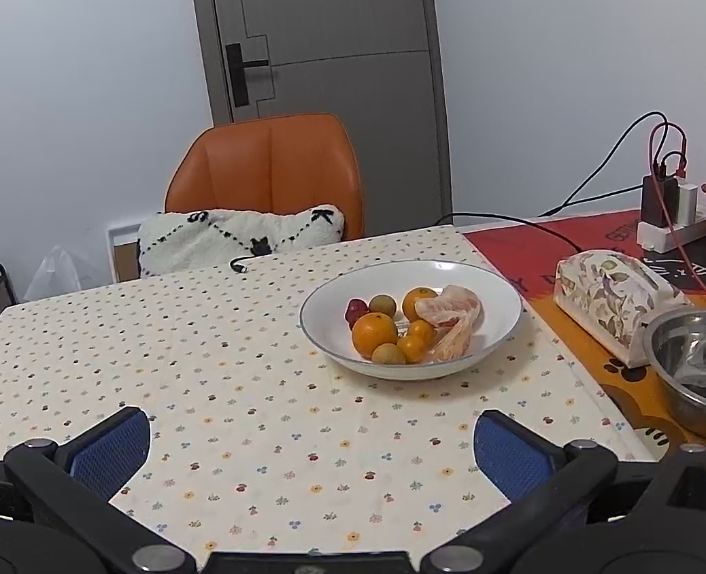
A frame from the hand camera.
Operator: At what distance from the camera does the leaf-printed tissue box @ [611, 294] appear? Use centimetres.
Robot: 41.9
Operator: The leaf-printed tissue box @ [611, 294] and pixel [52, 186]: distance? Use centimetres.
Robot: 195.6
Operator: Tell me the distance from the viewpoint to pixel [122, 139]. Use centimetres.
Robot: 172.3
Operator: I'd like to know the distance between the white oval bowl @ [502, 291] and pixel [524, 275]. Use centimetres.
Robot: 13.2
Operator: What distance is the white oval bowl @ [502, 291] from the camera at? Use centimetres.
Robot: 48.4
